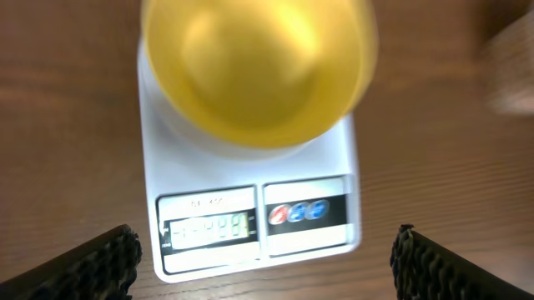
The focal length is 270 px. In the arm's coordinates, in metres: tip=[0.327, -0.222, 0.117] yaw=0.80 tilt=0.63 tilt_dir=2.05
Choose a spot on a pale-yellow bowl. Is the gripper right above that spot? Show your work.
Pale-yellow bowl: at (262, 62)
Going straight down, the gripper lands at: (234, 216)
Error right in the picture ≈ 0.012 m
Error up in the picture ≈ 0.102 m
Picture right, in the arm's axes = (cos(yaw), sin(yaw)) = (cos(0.80), sin(0.80)) = (0.697, 0.717)
Picture up, in the arm's axes = (-sin(yaw), cos(yaw)) = (-0.717, 0.697)
Move = error right × picture right + error up × picture up = 0.012 × (0.697, 0.717) + 0.102 × (-0.717, 0.697) = (-0.065, 0.080) m
Goal = tip + move = (0.327, -0.222) + (-0.065, 0.080) = (0.262, -0.142) m
Distance to move = √((-0.065)² + 0.080²) = 0.103 m
Lined up (within 0.02 m)? 0.103 ≥ 0.02, so no
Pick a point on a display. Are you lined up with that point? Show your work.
Display: at (197, 232)
Going straight down, the gripper lands at: (234, 216)
Error right in the picture ≈ -0.025 m
Error up in the picture ≈ -0.010 m
Picture right, in the arm's axes = (cos(yaw), sin(yaw)) = (cos(0.80), sin(0.80)) = (0.697, 0.717)
Picture up, in the arm's axes = (-sin(yaw), cos(yaw)) = (-0.717, 0.697)
Move = error right × picture right + error up × picture up = -0.025 × (0.697, 0.717) + (-0.010) × (-0.717, 0.697) = (-0.010, -0.025) m
Goal = tip + move = (0.327, -0.222) + (-0.010, -0.025) = (0.317, -0.247) m
Distance to move = √((-0.010)² + (-0.025)²) = 0.027 m
Lined up (within 0.02 m)? 0.027 ≥ 0.02, so no
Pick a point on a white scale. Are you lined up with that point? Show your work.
White scale: at (254, 208)
Going straight down, the gripper lands at: (234, 216)
Error right in the picture ≈ 0.014 m
Error up in the picture ≈ 0.005 m
Picture right, in the arm's axes = (cos(yaw), sin(yaw)) = (cos(0.80), sin(0.80)) = (0.697, 0.717)
Picture up, in the arm's axes = (-sin(yaw), cos(yaw)) = (-0.717, 0.697)
Move = error right × picture right + error up × picture up = 0.014 × (0.697, 0.717) + 0.005 × (-0.717, 0.697) = (0.006, 0.014) m
Goal = tip + move = (0.327, -0.222) + (0.006, 0.014) = (0.333, -0.208) m
Distance to move = √(0.006² + 0.014²) = 0.015 m
Lined up (within 0.02 m)? 0.015 < 0.02, so yes
